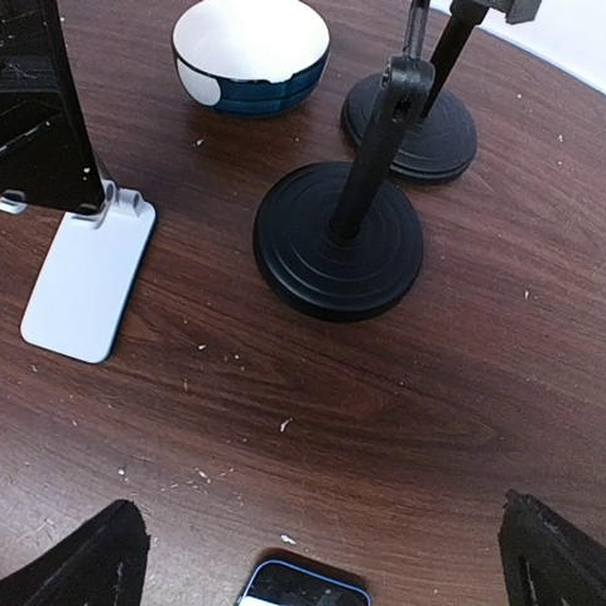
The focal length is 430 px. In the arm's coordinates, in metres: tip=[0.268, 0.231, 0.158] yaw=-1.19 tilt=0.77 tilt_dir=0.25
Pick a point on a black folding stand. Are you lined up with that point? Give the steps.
Black folding stand: pixel (337, 230)
Where the gripper would land, going straight down: (291, 483)
Error right in the image ~ 0.027 m
Error up in the image ~ 0.148 m
Image right, in the arm's axes = (cos(yaw), sin(yaw)) = (cos(-1.19), sin(-1.19)) = (0.372, -0.928)
Image up, in the arm's axes = (-sin(yaw), cos(yaw)) = (0.928, 0.372)
Move = error right * image right + error up * image up = 0.027 * (0.372, -0.928) + 0.148 * (0.928, 0.372) = (0.147, 0.030) m
Goal = tip + move = (0.268, 0.231) + (0.147, 0.030) = (0.415, 0.261) m
Distance to move = sqrt(0.147**2 + 0.030**2) = 0.150 m
Lined up (within 0.02 m)? 0.150 >= 0.02, so no
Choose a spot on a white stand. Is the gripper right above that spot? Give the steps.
White stand: pixel (85, 283)
Where the gripper would land, going straight down: (291, 483)
Error right in the image ~ -0.132 m
Error up in the image ~ 0.114 m
Image right, in the arm's axes = (cos(yaw), sin(yaw)) = (cos(-1.19), sin(-1.19)) = (0.372, -0.928)
Image up, in the arm's axes = (-sin(yaw), cos(yaw)) = (0.928, 0.372)
Move = error right * image right + error up * image up = -0.132 * (0.372, -0.928) + 0.114 * (0.928, 0.372) = (0.057, 0.165) m
Goal = tip + move = (0.268, 0.231) + (0.057, 0.165) = (0.325, 0.396) m
Distance to move = sqrt(0.057**2 + 0.165**2) = 0.175 m
Lined up (within 0.02 m)? 0.175 >= 0.02, so no
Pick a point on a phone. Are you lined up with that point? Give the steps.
Phone: pixel (280, 581)
Where the gripper would land, going straight down: (291, 483)
Error right in the image ~ -0.006 m
Error up in the image ~ -0.058 m
Image right, in the arm's axes = (cos(yaw), sin(yaw)) = (cos(-1.19), sin(-1.19)) = (0.372, -0.928)
Image up, in the arm's axes = (-sin(yaw), cos(yaw)) = (0.928, 0.372)
Move = error right * image right + error up * image up = -0.006 * (0.372, -0.928) + (-0.058) * (0.928, 0.372) = (-0.056, -0.016) m
Goal = tip + move = (0.268, 0.231) + (-0.056, -0.016) = (0.212, 0.215) m
Distance to move = sqrt((-0.056)**2 + (-0.016)**2) = 0.058 m
Lined up (within 0.02 m)? 0.058 >= 0.02, so no
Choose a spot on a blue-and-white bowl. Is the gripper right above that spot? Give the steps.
Blue-and-white bowl: pixel (250, 57)
Where the gripper would land, going straight down: (291, 483)
Error right in the image ~ -0.034 m
Error up in the image ~ 0.261 m
Image right, in the arm's axes = (cos(yaw), sin(yaw)) = (cos(-1.19), sin(-1.19)) = (0.372, -0.928)
Image up, in the arm's axes = (-sin(yaw), cos(yaw)) = (0.928, 0.372)
Move = error right * image right + error up * image up = -0.034 * (0.372, -0.928) + 0.261 * (0.928, 0.372) = (0.230, 0.129) m
Goal = tip + move = (0.268, 0.231) + (0.230, 0.129) = (0.498, 0.360) m
Distance to move = sqrt(0.230**2 + 0.129**2) = 0.264 m
Lined up (within 0.02 m)? 0.264 >= 0.02, so no
